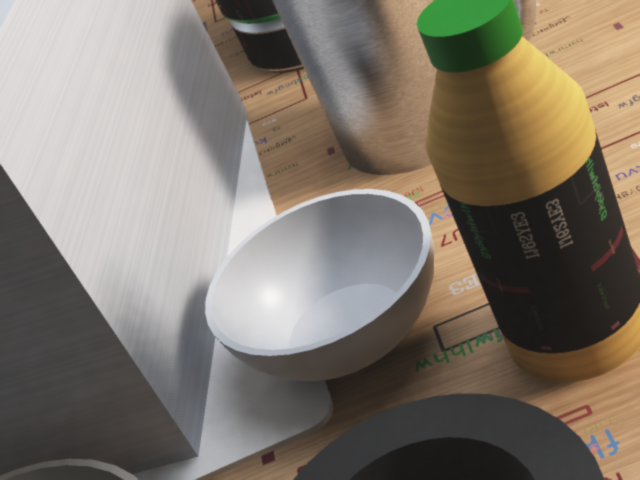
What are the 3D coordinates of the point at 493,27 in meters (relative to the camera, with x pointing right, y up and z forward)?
(0.051, 0.063, 0.343)

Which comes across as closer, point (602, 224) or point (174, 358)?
point (602, 224)

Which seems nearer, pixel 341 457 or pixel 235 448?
pixel 341 457

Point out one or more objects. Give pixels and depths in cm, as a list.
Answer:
- bottle (529, 193): 36.2 cm

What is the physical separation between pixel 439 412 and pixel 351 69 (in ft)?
0.625

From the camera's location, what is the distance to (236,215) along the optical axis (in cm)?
57.9

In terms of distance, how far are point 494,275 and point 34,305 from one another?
160 mm

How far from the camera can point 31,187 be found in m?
0.387

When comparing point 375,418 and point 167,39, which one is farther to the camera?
point 167,39

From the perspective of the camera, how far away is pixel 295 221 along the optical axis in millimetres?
494

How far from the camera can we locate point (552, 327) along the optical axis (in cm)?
39.6

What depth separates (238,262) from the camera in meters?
0.485

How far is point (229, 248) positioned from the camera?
55.9 centimetres

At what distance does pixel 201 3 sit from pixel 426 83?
13.15 inches

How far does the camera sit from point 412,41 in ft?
1.697

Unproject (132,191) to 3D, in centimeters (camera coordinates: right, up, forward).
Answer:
(-7.5, 2.0, 46.8)

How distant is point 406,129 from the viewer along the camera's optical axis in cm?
54.0

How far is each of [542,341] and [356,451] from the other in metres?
0.075
